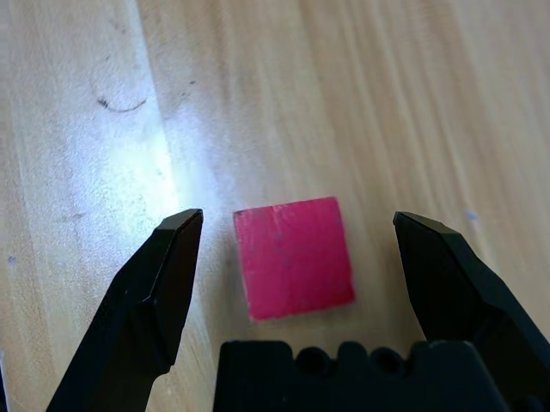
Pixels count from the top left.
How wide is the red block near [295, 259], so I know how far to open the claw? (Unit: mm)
39 mm
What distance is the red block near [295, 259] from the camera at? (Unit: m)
0.125 m
